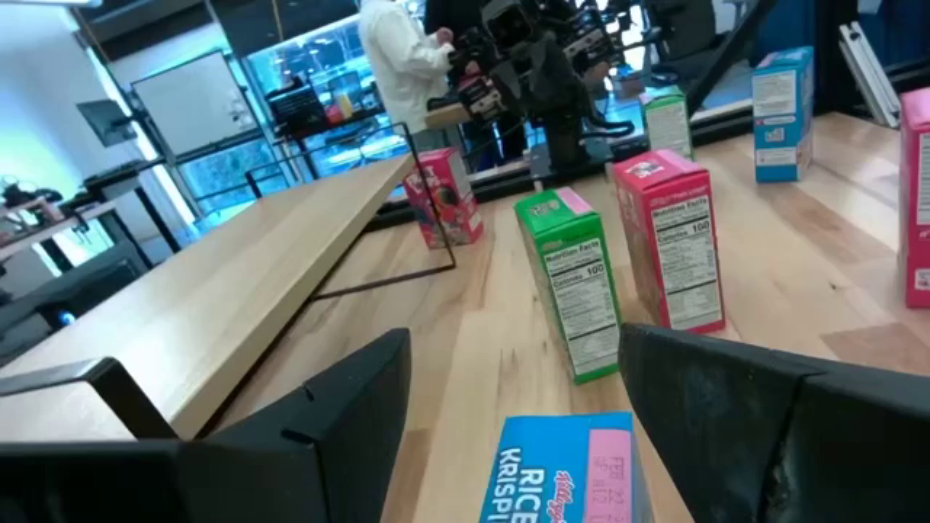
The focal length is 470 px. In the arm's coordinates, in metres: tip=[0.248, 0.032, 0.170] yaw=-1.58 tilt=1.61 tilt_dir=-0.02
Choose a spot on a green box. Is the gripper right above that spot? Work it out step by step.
Green box: at (560, 223)
Going straight down, the gripper lands at: (563, 515)
Offset right in the picture ≈ 0.040 m
Offset up in the picture ≈ 0.192 m
Picture right, in the arm's axes = (cos(yaw), sin(yaw)) = (cos(-1.58), sin(-1.58)) = (-0.009, -1.000)
Picture up, in the arm's axes = (-sin(yaw), cos(yaw)) = (1.000, -0.009)
Move = offset right × picture right + offset up × picture up = 0.040 × (-0.009, -1.000) + 0.192 × (1.000, -0.009) = (0.192, -0.042) m
Goal = tip + move = (0.248, 0.032) + (0.192, -0.042) = (0.440, -0.010) m
Length of the move = √(0.192² + (-0.042)²) = 0.197 m
Lined up (within 0.02 m)? 0.197 ≥ 0.02, so no
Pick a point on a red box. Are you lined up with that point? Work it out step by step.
Red box: at (663, 183)
Going straight down, the gripper lands at: (563, 515)
Offset right in the picture ≈ 0.111 m
Offset up in the picture ≈ 0.203 m
Picture right, in the arm's axes = (cos(yaw), sin(yaw)) = (cos(-1.58), sin(-1.58)) = (-0.009, -1.000)
Picture up, in the arm's axes = (-sin(yaw), cos(yaw)) = (1.000, -0.009)
Move = offset right × picture right + offset up × picture up = 0.111 × (-0.009, -1.000) + 0.203 × (1.000, -0.009) = (0.202, -0.113) m
Goal = tip + move = (0.248, 0.032) + (0.202, -0.113) = (0.450, -0.081) m
Length of the move = √(0.202² + (-0.113)²) = 0.231 m
Lined up (within 0.02 m)? 0.231 ≥ 0.02, so no
